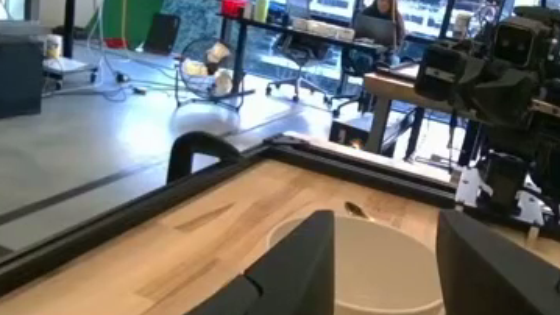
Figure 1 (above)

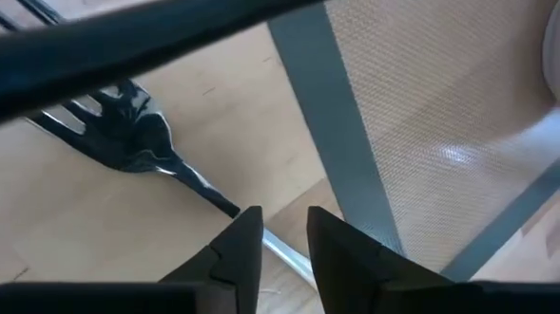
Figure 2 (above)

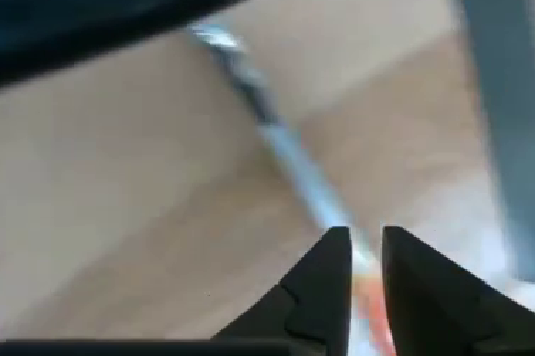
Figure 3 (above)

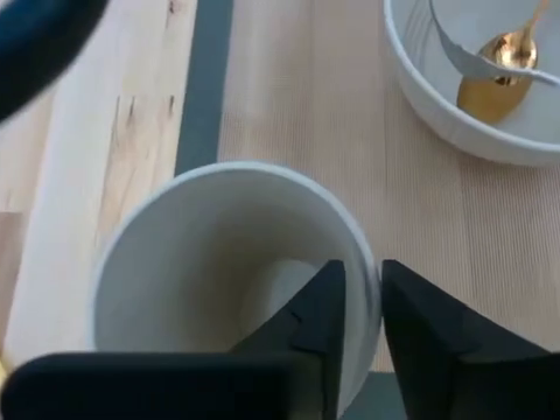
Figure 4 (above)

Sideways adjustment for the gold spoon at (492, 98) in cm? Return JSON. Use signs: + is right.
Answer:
{"right_cm": 7.9}
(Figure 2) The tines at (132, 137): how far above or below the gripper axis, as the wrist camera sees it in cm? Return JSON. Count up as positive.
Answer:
{"up_cm": 3.4}
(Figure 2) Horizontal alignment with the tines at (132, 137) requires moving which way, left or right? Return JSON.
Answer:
{"value": "left"}
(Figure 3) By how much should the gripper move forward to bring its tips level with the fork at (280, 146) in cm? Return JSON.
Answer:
{"value_cm": 1.0}
